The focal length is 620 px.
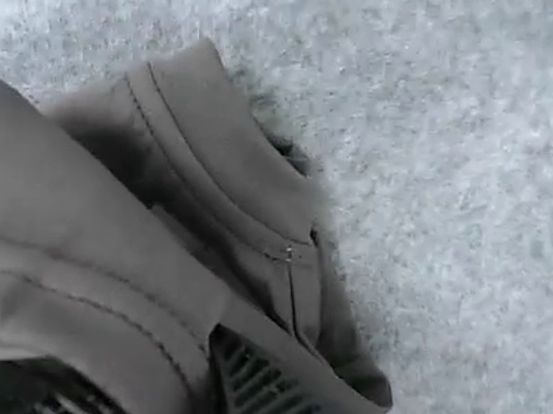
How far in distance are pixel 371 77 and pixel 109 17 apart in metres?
0.08

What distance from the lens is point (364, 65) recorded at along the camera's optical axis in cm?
20.3

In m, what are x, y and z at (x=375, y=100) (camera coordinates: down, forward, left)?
(-0.034, 0.205, -0.031)

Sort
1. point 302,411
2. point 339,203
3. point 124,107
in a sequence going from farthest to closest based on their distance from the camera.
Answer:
point 339,203
point 124,107
point 302,411

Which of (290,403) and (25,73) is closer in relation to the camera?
(290,403)

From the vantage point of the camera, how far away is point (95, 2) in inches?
7.36

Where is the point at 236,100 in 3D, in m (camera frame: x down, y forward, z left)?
(-0.031, 0.183, 0.012)

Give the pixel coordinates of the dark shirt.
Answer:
(58,211)

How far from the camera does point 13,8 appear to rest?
18.3cm

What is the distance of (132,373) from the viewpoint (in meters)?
0.11

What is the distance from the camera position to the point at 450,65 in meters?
0.21

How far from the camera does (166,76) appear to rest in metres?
0.17

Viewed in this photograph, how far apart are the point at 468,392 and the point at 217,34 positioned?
0.15 m

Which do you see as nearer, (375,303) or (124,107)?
(124,107)

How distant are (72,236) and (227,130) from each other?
0.07 metres

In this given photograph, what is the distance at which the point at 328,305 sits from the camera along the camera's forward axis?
0.668 feet

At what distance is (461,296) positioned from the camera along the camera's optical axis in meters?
0.22

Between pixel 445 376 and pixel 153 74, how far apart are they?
0.14 m
